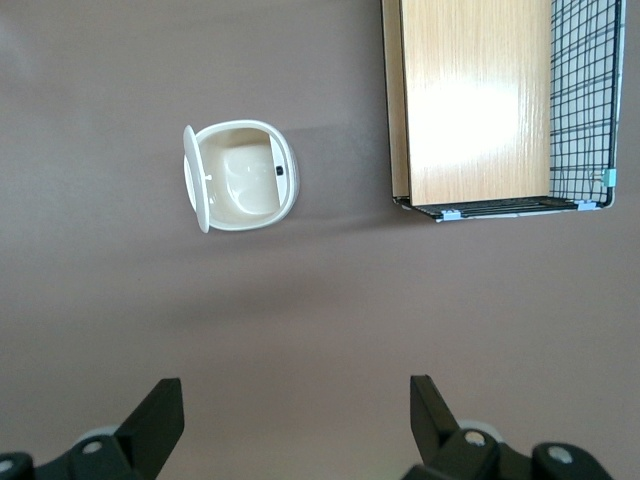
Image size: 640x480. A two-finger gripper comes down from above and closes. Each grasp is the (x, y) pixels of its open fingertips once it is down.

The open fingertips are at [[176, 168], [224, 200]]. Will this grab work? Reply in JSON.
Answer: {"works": true}

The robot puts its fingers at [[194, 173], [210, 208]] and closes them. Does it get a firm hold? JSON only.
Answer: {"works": false, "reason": "too_narrow"}

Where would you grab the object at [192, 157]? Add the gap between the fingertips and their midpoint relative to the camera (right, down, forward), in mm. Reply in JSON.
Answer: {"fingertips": [[180, 185], [221, 176]], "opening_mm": 53, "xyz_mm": [-150, -72, 466]}

